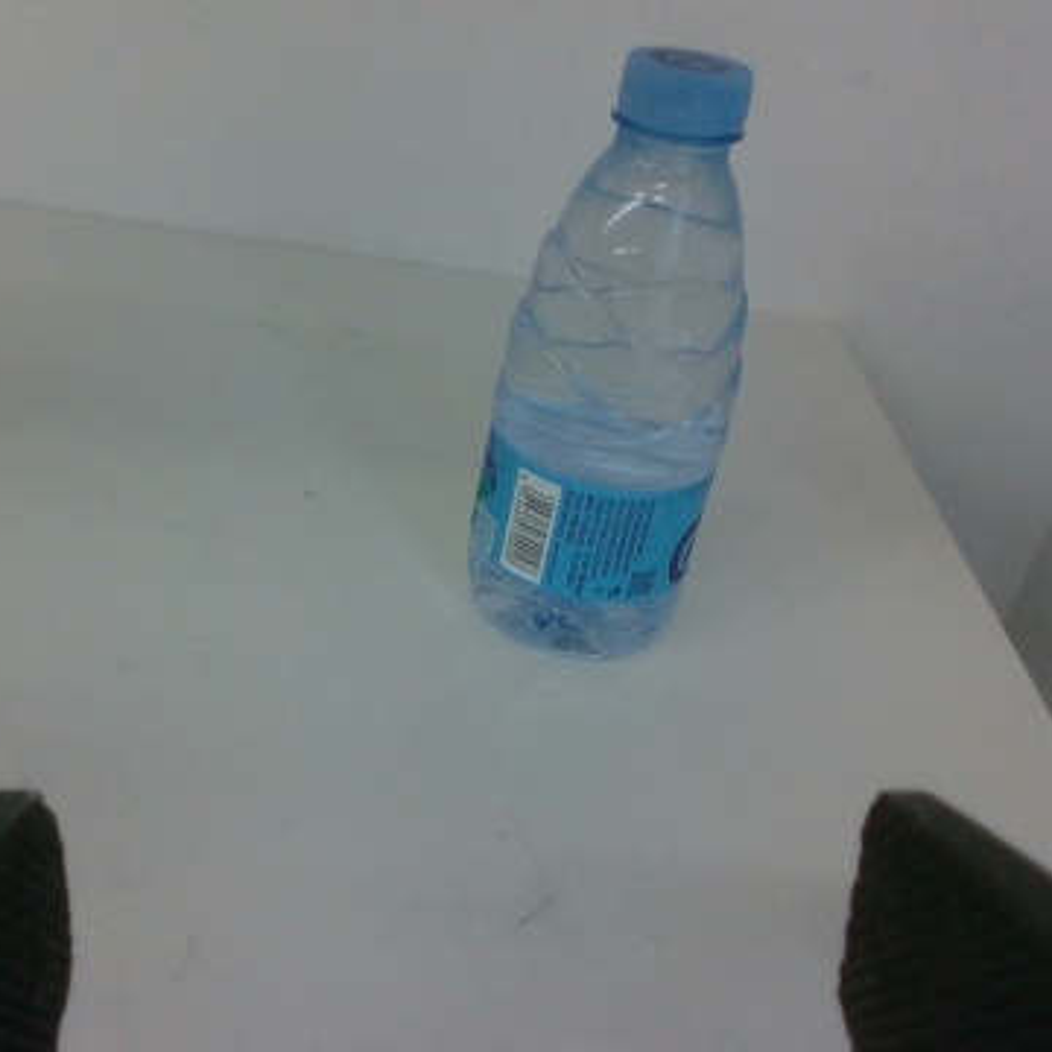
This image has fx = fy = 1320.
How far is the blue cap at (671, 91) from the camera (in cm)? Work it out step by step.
True size ≈ 2.9 cm
Opposite edges: (623, 82), (746, 106)
Size in the image = √((746 - 623)² + (106 - 82)²) = 125 px
Depth = focal length × true size / size in the image = 1320 × 2.9 / 125 = 30.6 cm
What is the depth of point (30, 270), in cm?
56.7
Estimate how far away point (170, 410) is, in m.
0.483
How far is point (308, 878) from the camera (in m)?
0.309
